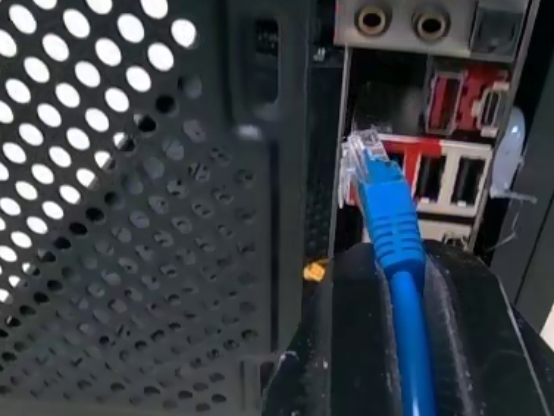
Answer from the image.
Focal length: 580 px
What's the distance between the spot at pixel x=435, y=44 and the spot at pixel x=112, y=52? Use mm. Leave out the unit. 65
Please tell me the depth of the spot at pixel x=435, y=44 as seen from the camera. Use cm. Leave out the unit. 11.3
